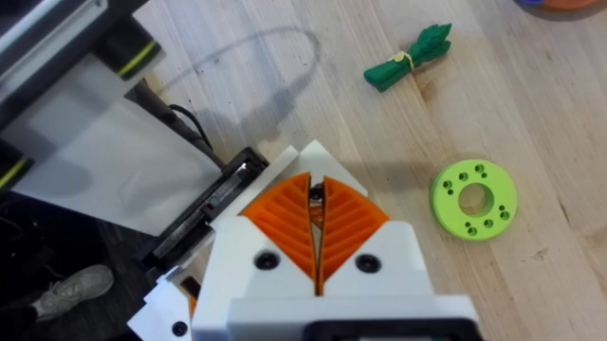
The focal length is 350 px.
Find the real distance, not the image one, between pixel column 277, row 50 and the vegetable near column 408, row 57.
0.150 metres.

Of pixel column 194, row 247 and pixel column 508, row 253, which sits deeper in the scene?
Pixel column 508, row 253.

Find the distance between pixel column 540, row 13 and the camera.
0.396 metres.

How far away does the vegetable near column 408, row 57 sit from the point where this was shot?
0.385 metres.

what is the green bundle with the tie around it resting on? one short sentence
it's resting on the light wooden table.

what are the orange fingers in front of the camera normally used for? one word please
gripping

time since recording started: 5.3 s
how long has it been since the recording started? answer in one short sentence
it's been 5.3 s since the recording started.

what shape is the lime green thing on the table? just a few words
a round ring

